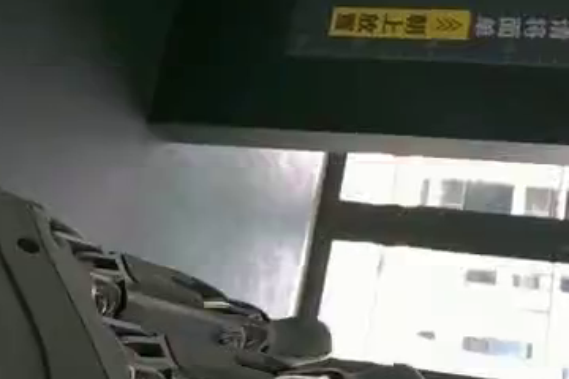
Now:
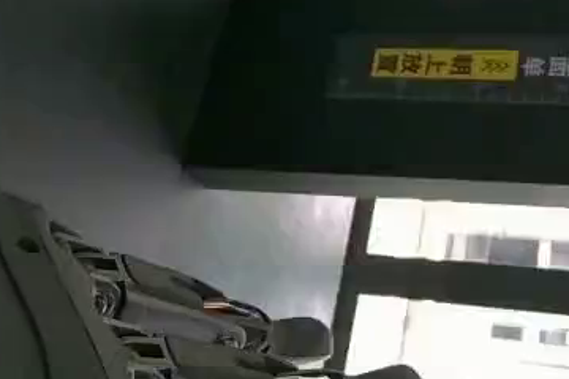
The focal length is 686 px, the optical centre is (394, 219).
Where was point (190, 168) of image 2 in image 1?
[155, 124]
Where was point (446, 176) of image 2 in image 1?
[400, 133]
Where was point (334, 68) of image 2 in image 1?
[293, 27]
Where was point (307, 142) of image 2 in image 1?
[267, 100]
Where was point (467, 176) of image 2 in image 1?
[419, 133]
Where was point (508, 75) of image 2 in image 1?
[460, 34]
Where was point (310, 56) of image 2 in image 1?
[270, 14]
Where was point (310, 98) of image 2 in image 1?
[270, 56]
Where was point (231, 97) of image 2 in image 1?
[193, 54]
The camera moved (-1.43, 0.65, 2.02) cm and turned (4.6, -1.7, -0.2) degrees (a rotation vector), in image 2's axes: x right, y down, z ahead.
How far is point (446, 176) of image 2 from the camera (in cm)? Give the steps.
In image 1: (400, 133)
Lens distortion: small
Corrected for the turn = (400, 133) rotated by (-4.6, 1.7, 0.2) degrees = (420, 189)
Parallax in x = 420 - 446 = -26 px
Pixels from centre = 420 - 394 = 26 px
Depth = (focal length * move right - pixels from centre * move ahead) / parallax = (686 * (-1.43) - 26 * 2.02) / (-26) = (-980.98 - 52.52) / (-26) = -1033.5 / (-26) = 39.8 cm
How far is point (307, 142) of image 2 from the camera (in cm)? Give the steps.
In image 1: (267, 100)
Lens distortion: small
Corrected for the turn = (267, 100) rotated by (-4.6, 1.7, 0.2) degrees = (289, 156)
Parallax in x = 289 - 307 = -18 px
Pixels from centre = 289 - 394 = -105 px
Depth = (focal length * move right - pixels from centre * move ahead) / parallax = (686 * (-1.43) - (-105) * 2.02) / (-18) = (-980.98 - (-212.1)) / (-18) = -768.88 / (-18) = 42.7 cm
